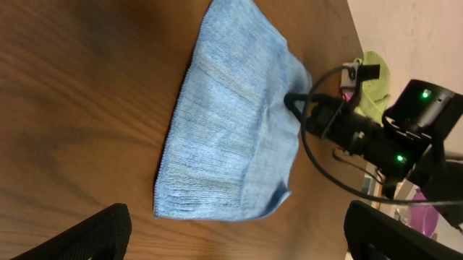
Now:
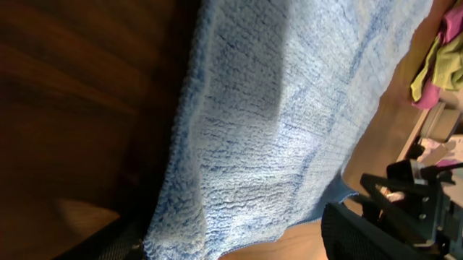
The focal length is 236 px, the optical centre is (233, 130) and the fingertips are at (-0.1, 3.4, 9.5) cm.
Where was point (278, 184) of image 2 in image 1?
[227, 183]
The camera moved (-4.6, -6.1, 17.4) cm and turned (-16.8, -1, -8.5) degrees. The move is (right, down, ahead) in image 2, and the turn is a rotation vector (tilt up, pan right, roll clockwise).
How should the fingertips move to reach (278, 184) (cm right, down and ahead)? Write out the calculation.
Same point in image 1: (227, 183)
Lens distortion: small
With the camera's turn undone = (227, 183) rotated by (16.8, 1, 8.5) degrees = (229, 112)
Disparity in y = 112 - 184 = -72 px
Pixels from centre = 112 - 130 = -18 px
Depth = (focal length * move down - pixels from centre * move ahead) / disparity = (236 * (-6.1) - (-18) * 17.4) / (-72) = (-1439.6 - (-313.2)) / (-72) = -1126.4 / (-72) = 15.6 cm
Right of the camera = (x - centre x) * depth / focal length = (278 - 233) * 15.6 / 236 = 3.0 cm
Down from the camera = (y - centre y) * depth / focal length = (184 - 130) * 15.6 / 236 = 3.6 cm
From the fingertips = (right, down, depth) - fingertips = (3.0, 3.6, 15.6) - (-0.1, 3.4, 9.5) = (3.1, 0.2, 6.1) cm
If I closed now, would that point be between the fingertips? no
